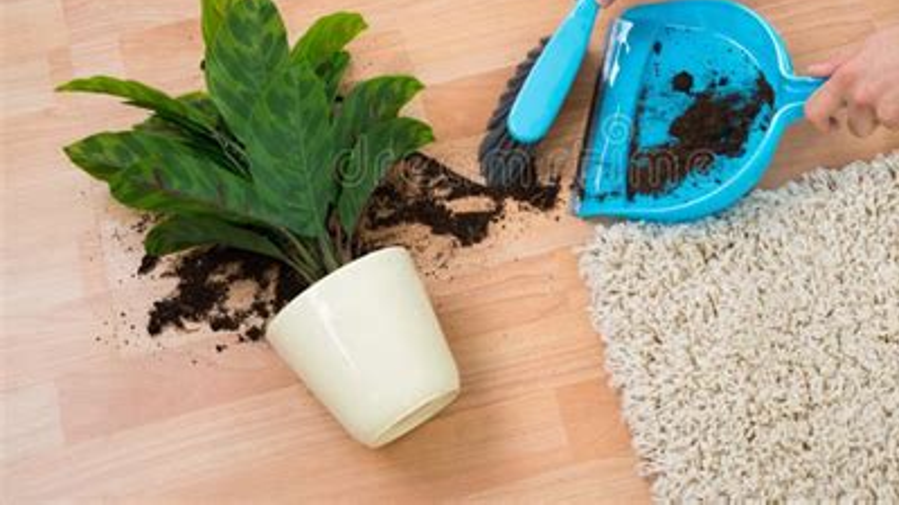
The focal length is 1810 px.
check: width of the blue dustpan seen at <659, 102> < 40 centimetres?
Yep
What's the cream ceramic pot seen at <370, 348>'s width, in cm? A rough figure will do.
About 16 centimetres, judging by the image.
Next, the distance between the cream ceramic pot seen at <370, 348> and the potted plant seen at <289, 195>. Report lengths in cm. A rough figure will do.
That's roughly 16 centimetres.
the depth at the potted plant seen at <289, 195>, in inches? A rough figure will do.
The camera is 66 inches from the potted plant seen at <289, 195>.
